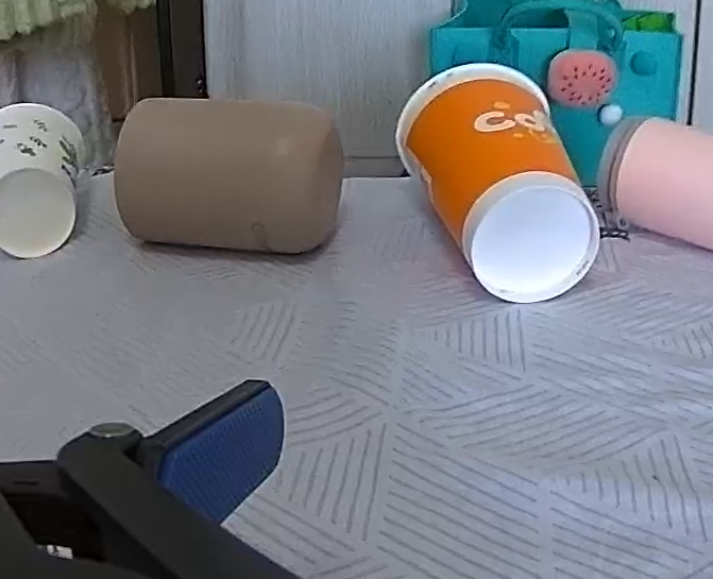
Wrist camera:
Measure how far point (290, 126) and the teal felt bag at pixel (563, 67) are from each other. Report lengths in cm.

about 55.8 cm

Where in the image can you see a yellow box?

I don't see a yellow box.

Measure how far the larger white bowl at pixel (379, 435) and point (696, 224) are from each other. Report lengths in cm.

No larger white bowl in view, so I can't say.

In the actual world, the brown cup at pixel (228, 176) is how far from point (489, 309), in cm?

about 13.8 cm

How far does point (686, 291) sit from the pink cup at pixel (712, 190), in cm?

about 5.8 cm

